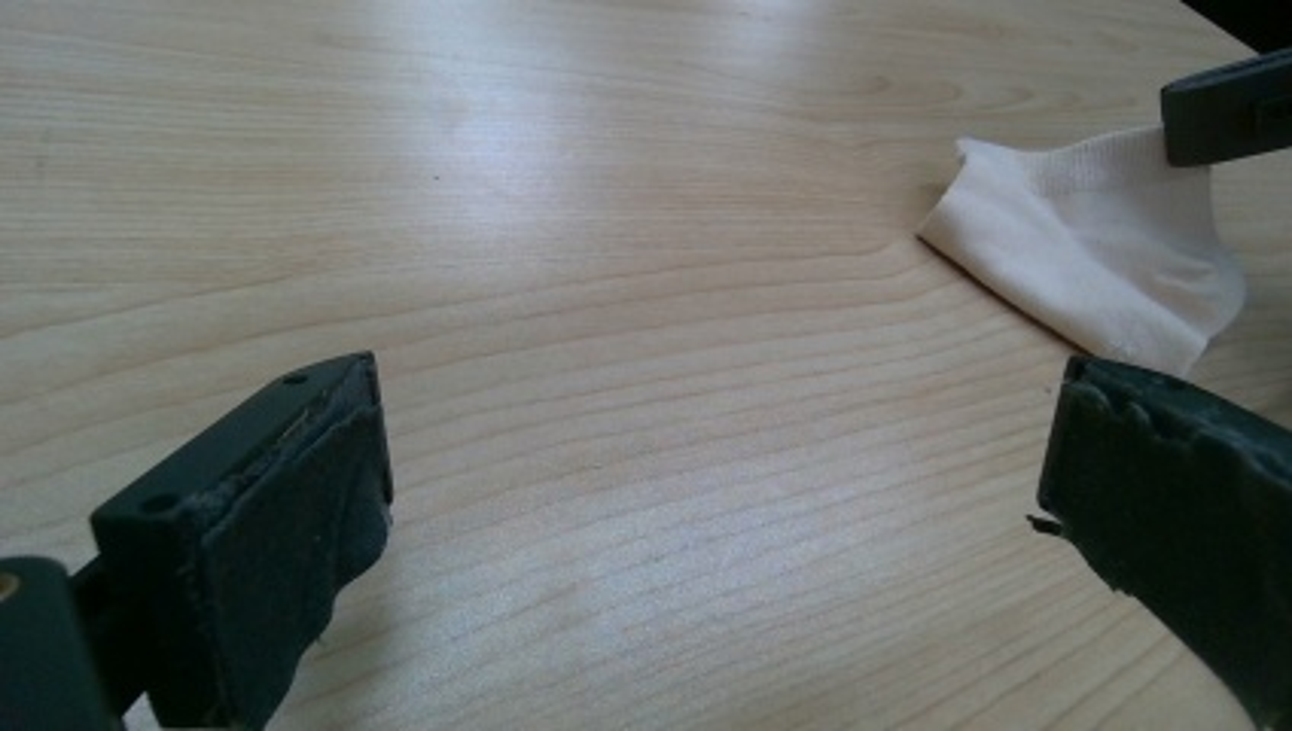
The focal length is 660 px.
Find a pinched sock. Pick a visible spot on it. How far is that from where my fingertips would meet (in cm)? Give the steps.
Where the fingertips would meet: pixel (702, 409), depth ≈ 11.4 cm
Pinched sock: pixel (1074, 223), depth ≈ 21.4 cm
Ahead = object depth − fingertip depth = 21.4 − 11.4 = 10.0 cm
Right of the fingertips ≈ 13.0 cm
Down from the fingertips ≈ -5.4 cm
Straight-line distance = √(ahead² + right² + down²) = √(10.0² + 13.0² + (-5.4)²) = 17.3 cm
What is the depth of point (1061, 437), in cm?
8.1
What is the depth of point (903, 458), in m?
0.151
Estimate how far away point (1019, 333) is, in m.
0.192
